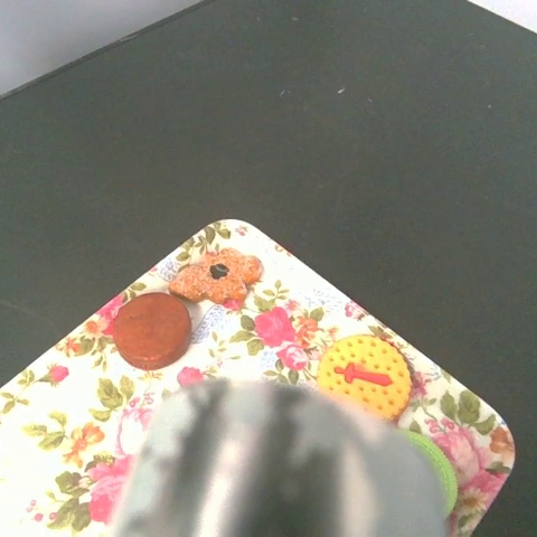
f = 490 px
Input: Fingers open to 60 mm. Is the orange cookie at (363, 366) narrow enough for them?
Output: yes
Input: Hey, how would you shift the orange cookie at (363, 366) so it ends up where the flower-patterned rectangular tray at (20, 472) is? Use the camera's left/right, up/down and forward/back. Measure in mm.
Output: left by 178 mm / down by 54 mm / back by 7 mm
